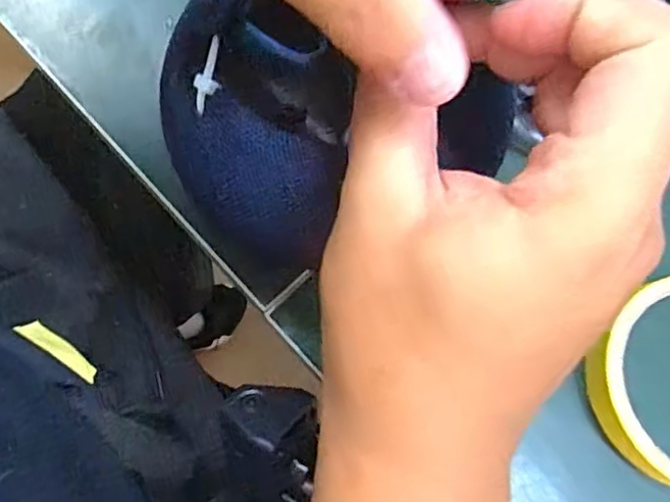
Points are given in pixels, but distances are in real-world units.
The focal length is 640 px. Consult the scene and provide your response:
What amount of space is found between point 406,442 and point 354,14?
0.357 feet

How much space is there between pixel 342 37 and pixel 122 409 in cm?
32.7

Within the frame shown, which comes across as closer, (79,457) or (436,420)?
(436,420)

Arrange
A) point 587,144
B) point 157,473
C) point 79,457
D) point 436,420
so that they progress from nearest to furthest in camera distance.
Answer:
point 587,144 < point 436,420 < point 79,457 < point 157,473

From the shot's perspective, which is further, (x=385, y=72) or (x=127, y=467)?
(x=127, y=467)

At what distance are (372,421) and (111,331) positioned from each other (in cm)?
31.3

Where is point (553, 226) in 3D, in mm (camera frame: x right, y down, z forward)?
(47, -6, 150)

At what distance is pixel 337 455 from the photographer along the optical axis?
0.188 m

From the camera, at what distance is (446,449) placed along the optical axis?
6.87 inches

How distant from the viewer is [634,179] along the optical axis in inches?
5.71

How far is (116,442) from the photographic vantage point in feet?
1.259

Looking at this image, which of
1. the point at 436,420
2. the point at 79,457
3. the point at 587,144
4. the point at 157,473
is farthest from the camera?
the point at 157,473

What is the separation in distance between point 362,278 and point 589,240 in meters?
0.055

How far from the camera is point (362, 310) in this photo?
17.7 cm

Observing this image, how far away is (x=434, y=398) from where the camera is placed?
0.169m

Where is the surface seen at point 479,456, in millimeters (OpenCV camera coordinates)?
(36, 53, 179)

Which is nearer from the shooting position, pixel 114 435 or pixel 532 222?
pixel 532 222

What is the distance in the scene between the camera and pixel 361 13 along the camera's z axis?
148 millimetres

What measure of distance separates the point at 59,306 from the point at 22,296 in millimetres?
26

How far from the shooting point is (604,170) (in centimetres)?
14.5

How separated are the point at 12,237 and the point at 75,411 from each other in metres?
0.132

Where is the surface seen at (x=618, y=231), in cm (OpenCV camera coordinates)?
(6.0, -0.5, 14.9)

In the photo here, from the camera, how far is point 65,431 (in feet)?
1.179
